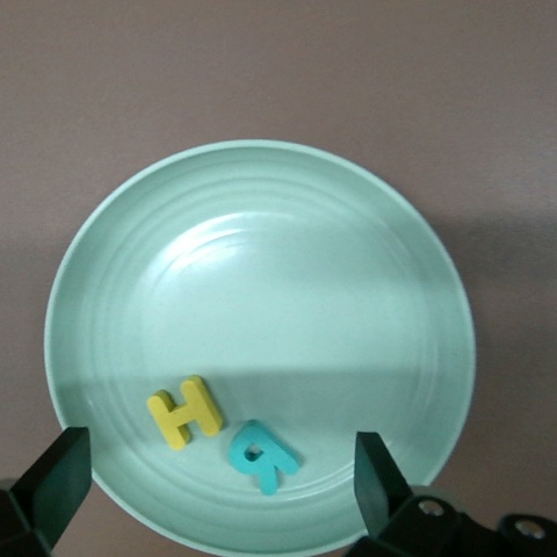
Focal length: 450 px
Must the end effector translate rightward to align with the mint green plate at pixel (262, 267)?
yep
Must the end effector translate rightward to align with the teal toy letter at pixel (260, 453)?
yep
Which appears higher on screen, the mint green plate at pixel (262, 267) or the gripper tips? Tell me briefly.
In the photo, the mint green plate at pixel (262, 267) appears higher than the gripper tips.
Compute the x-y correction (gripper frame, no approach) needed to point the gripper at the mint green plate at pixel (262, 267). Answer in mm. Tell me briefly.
It's 16 mm to the right and 65 mm up.
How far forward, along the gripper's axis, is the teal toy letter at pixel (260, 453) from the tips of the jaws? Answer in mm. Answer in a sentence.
Along the tool axis, the teal toy letter at pixel (260, 453) sits beyond the tool tip by 65 mm.
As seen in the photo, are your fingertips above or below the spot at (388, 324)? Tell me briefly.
The fingertips appear below the spot at (388, 324) in the photo.
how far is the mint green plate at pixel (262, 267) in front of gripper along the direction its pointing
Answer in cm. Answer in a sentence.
The mint green plate at pixel (262, 267) lies ahead of the gripper tips, along the gripper axis, by 6.6 cm.
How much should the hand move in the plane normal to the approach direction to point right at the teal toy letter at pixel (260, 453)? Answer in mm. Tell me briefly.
Shift 15 mm to the right and 31 mm down.
